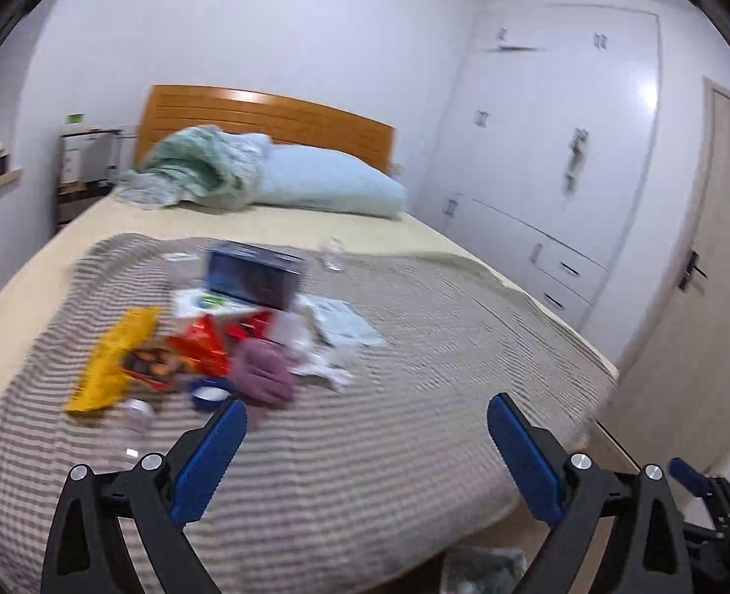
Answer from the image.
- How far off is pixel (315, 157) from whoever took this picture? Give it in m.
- 1.39 m
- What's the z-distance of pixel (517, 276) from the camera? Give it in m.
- 1.66 m
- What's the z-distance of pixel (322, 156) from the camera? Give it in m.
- 1.42 m
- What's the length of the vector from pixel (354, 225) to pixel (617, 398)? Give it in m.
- 1.58 m
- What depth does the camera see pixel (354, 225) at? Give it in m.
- 1.30 m
